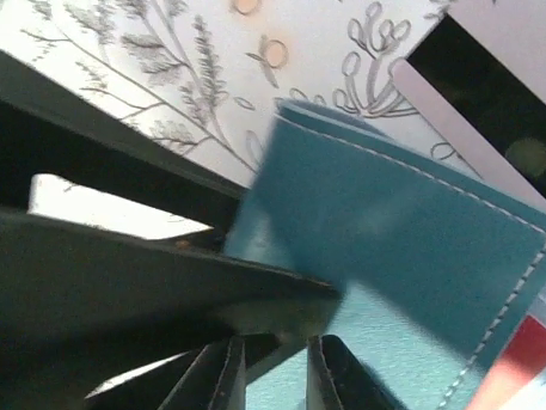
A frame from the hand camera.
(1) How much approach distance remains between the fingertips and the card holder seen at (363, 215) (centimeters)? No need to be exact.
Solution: Approximately 2 cm.
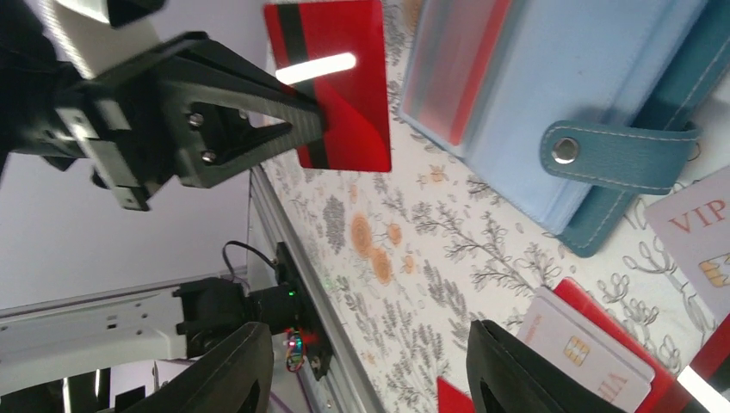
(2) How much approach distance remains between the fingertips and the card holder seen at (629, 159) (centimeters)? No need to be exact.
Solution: Approximately 5 cm.
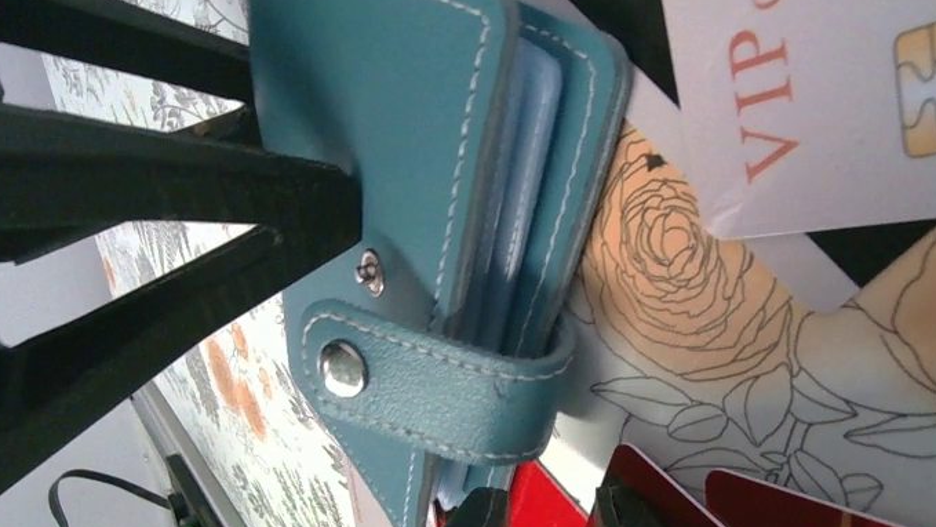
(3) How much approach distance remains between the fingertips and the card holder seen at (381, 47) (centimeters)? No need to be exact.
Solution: Approximately 2 cm.
